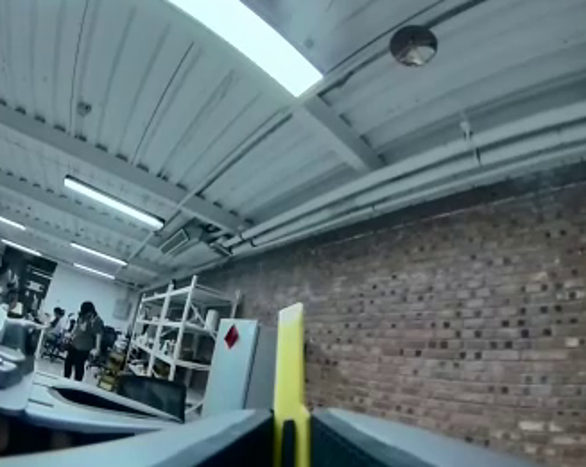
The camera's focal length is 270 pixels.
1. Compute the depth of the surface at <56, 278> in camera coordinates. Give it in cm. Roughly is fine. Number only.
426
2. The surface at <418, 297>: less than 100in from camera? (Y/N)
Y.
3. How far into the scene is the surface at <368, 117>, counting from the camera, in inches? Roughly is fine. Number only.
69
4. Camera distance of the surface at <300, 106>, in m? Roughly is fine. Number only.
1.56
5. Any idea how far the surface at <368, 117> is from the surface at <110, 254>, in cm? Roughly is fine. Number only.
464
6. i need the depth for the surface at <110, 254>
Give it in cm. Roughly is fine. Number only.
429
